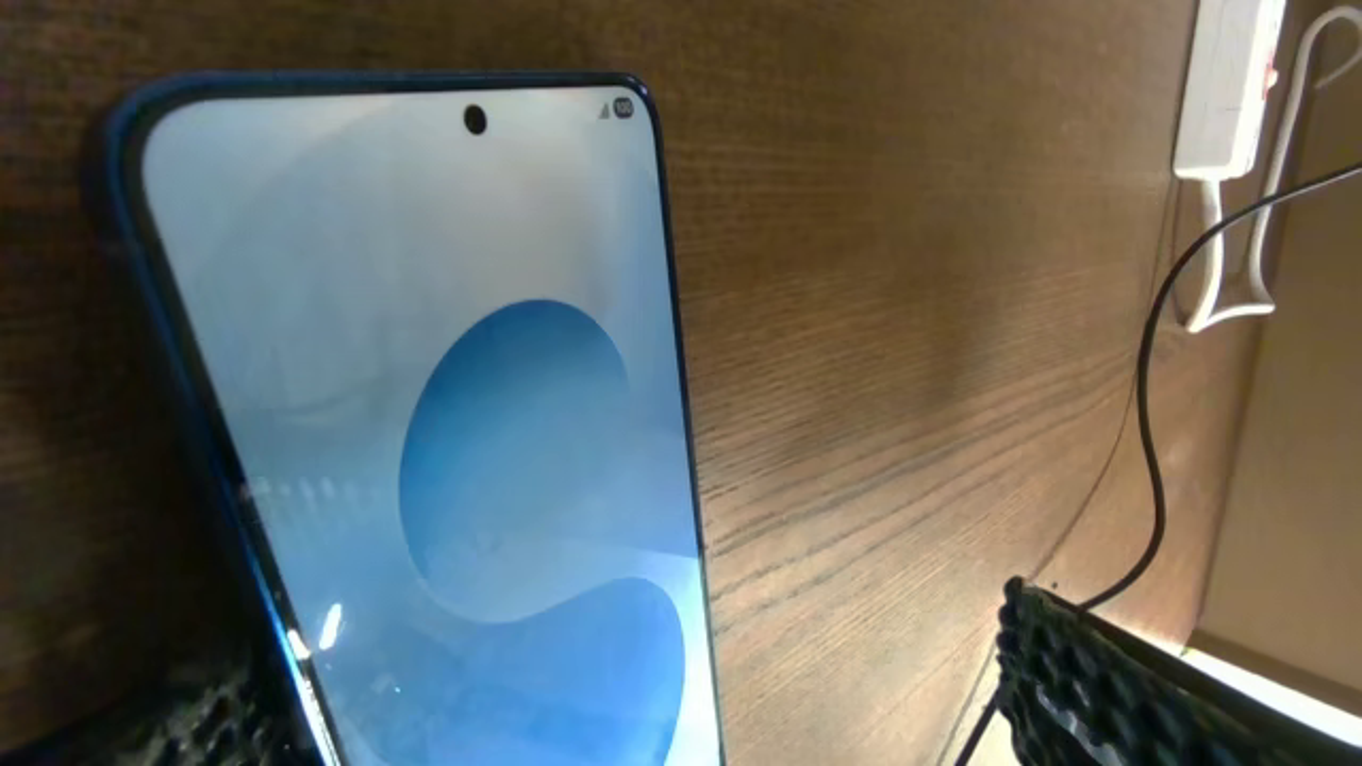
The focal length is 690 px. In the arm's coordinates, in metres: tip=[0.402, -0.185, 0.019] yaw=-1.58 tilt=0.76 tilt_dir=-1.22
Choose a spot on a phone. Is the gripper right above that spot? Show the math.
Phone: at (390, 237)
Where the gripper would land: (580, 568)
Offset right in the image ~ -0.026 m
Offset up in the image ~ 0.052 m
Image right, in the arm's axes = (cos(yaw), sin(yaw)) = (cos(-1.58), sin(-1.58)) = (-0.009, -1.000)
Image up, in the arm's axes = (-sin(yaw), cos(yaw)) = (1.000, -0.009)
Move = offset right * image right + offset up * image up = -0.026 * (-0.009, -1.000) + 0.052 * (1.000, -0.009) = (0.052, 0.026) m
Target = tip + move = (0.402, -0.185) + (0.052, 0.026) = (0.454, -0.159) m
Length of the move = sqrt(0.052**2 + 0.026**2) = 0.058 m
Lined up (within 0.02 m)? 0.058 >= 0.02, so no
